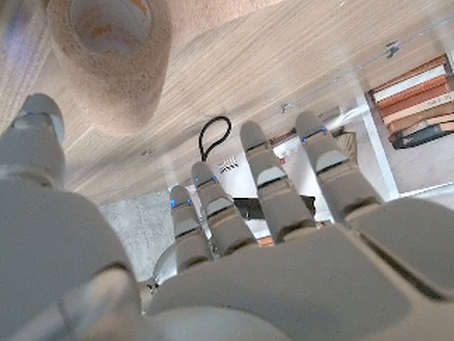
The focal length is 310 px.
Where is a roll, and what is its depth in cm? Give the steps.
Location: (107, 9)
Endpoints: (59, 64), (169, 27)
Apparent span = √((169 - 59)² + (64 - 27)²) = 116 px
True span ≈ 4.7 cm
Distance = focal length × true span / apparent span = 310 × 4.7 / 116 = 12.6 cm
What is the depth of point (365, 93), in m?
0.705
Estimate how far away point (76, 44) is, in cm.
12.2
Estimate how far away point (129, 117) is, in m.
0.166
